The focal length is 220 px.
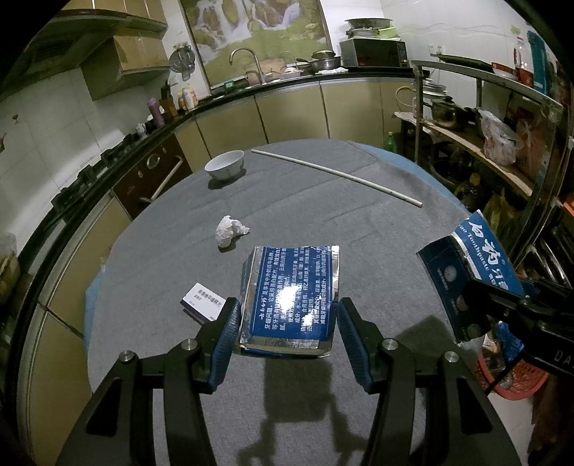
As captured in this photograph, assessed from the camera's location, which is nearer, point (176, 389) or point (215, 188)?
point (176, 389)

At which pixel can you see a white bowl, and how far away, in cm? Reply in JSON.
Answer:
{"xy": [225, 169], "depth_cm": 53.2}

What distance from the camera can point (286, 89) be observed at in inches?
45.68

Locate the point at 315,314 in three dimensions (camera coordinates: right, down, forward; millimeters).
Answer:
(16, 38, 118)

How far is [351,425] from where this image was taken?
0.166 meters

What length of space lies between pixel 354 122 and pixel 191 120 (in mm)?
1124

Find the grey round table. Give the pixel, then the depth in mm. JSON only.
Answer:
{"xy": [323, 201], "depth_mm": 425}

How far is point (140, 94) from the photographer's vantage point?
4.211 feet

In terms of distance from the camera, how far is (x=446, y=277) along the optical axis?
0.134 m

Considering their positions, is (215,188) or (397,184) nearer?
(397,184)

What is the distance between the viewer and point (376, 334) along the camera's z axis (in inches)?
3.31

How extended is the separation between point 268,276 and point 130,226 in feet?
2.170

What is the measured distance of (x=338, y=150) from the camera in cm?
58.2

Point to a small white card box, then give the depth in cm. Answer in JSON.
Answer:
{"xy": [205, 305], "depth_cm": 29.7}

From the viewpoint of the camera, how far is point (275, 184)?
0.511 metres

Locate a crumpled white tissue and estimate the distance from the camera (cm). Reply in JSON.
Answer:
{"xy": [230, 231], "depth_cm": 37.3}

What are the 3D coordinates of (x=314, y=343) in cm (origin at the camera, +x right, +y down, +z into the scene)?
(1.5, 5.3, 11.1)

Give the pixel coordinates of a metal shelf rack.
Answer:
(519, 184)

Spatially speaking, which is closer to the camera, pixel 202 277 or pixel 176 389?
pixel 176 389

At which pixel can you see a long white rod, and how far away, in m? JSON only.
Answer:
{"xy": [339, 174], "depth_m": 0.480}

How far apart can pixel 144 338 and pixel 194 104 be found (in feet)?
6.286

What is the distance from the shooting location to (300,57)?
4.467 feet

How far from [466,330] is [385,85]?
1629 millimetres
